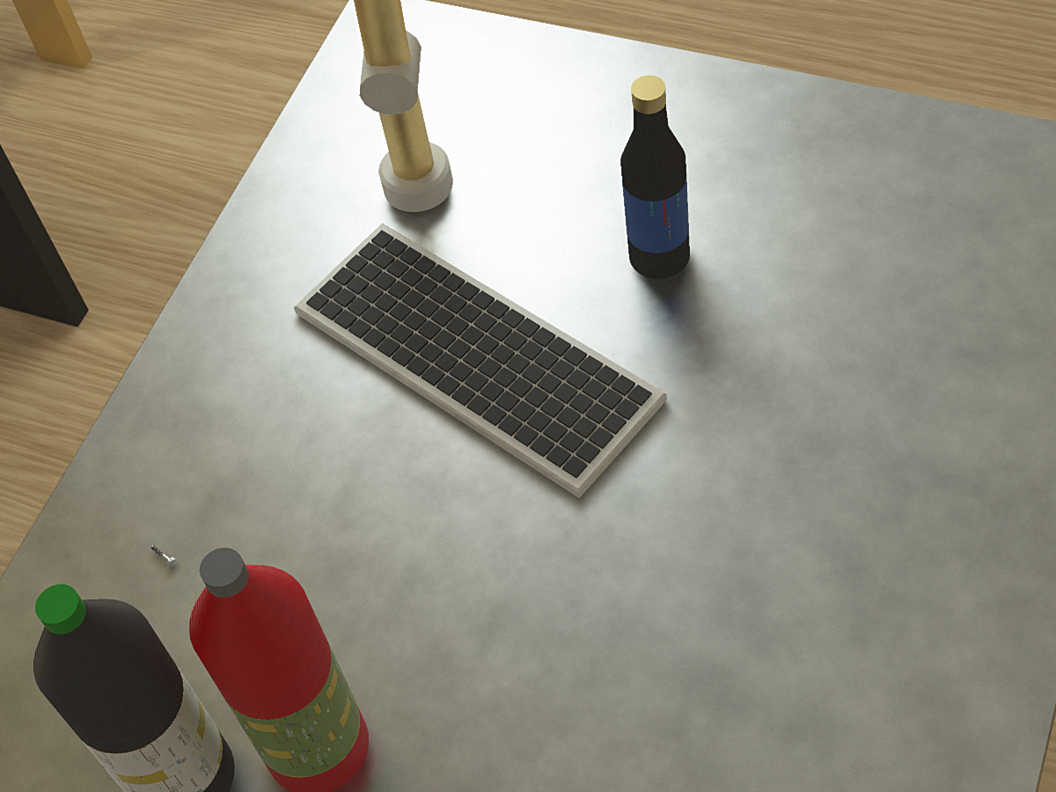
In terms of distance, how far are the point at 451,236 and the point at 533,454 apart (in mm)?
286

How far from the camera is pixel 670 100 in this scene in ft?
5.79

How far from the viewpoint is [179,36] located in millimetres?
3078

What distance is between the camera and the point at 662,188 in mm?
1528

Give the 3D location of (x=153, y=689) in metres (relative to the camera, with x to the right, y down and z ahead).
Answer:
(-0.269, 0.211, 1.213)

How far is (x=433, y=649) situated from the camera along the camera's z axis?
1.44 meters

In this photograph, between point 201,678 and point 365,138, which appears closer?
point 201,678

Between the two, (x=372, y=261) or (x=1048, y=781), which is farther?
(x=1048, y=781)

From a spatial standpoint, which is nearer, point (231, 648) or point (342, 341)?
point (231, 648)

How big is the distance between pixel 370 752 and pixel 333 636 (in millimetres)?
114

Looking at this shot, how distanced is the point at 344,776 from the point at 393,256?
53.9 centimetres

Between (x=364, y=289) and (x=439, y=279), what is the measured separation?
0.07m

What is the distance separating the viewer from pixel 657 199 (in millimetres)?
1539

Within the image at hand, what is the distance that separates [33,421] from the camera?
2.62 m

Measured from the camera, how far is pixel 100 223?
284.0 centimetres

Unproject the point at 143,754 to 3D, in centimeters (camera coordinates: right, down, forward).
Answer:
(-28.7, 26.7, 125.5)

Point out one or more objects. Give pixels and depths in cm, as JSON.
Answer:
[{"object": "bottle", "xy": [127, 696], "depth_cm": 118.8}]

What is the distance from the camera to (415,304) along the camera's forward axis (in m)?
1.63
